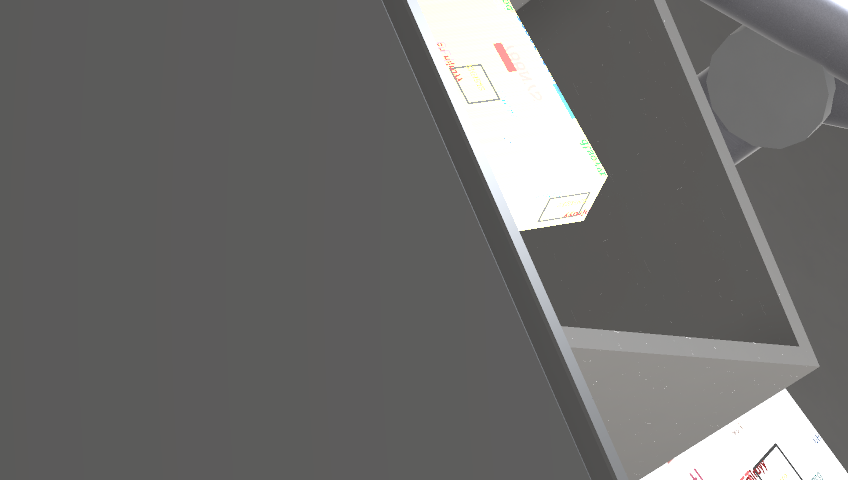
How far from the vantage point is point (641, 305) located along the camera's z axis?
1.647 meters

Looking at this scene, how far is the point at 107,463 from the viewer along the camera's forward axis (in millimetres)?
1112

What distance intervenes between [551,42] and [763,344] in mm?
259

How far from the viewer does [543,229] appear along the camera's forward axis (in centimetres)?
170.1

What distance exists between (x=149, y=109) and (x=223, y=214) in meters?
0.056

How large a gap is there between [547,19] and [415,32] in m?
0.703

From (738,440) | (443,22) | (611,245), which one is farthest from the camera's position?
(738,440)

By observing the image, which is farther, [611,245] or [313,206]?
[611,245]

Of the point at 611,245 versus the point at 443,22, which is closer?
the point at 443,22

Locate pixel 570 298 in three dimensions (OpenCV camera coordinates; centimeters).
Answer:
(8.5, 3.4, 168.3)

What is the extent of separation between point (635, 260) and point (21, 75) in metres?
0.585

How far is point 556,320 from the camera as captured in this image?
0.981m

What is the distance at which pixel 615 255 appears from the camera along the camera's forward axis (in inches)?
65.46

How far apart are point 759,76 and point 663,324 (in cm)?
23.6

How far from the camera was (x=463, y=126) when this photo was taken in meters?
1.003

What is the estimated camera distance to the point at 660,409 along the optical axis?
155.1 centimetres

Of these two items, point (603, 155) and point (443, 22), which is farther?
point (603, 155)

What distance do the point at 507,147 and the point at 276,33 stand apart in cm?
46.9

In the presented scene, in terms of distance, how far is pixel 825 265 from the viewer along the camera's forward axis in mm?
3693

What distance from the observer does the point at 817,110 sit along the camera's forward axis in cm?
179.2

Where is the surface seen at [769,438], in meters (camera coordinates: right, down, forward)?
(0.231, 0.133, 1.933)

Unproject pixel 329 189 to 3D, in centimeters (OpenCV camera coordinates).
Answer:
(-3.4, -1.8, 104.0)

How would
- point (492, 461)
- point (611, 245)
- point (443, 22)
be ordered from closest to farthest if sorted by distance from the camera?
point (492, 461)
point (443, 22)
point (611, 245)
